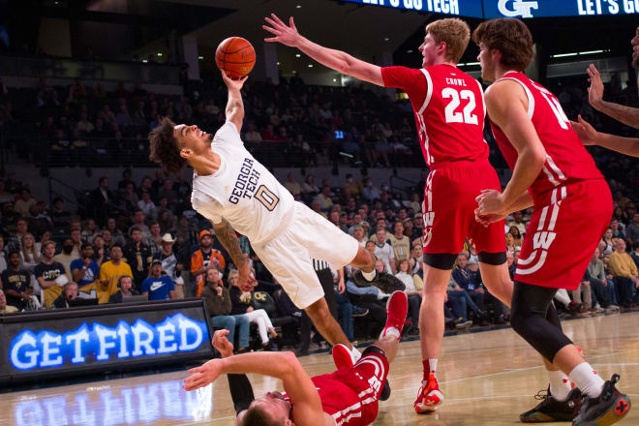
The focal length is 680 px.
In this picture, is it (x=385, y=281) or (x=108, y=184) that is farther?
(x=108, y=184)

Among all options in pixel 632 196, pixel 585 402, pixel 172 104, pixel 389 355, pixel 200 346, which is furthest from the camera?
pixel 632 196

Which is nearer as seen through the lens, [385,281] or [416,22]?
[385,281]

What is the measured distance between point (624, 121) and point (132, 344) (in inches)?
266

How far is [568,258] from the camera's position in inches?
123

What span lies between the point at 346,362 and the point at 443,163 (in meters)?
1.42

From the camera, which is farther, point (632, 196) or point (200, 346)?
point (632, 196)

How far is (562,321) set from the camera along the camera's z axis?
11672 mm

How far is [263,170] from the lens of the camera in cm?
504

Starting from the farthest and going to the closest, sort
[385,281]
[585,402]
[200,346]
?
1. [200,346]
2. [385,281]
3. [585,402]

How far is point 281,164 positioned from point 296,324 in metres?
8.84

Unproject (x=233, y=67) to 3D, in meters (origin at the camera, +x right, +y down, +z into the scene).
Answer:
(-0.71, -1.21, 5.70)

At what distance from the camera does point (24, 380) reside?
26.1 feet

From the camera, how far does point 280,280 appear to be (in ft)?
16.0

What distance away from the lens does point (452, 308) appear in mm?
12055

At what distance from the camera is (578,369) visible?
2.98 m

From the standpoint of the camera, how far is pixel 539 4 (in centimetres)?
2112

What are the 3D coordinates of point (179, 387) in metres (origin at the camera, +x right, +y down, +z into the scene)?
(-1.38, 1.72, 6.74)

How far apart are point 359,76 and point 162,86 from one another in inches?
678

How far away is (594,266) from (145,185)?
9.57 metres

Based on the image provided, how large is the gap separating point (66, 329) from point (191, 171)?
9.04m

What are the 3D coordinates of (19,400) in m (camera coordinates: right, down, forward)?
(-2.96, 1.85, 6.75)

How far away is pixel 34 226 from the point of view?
12406 millimetres
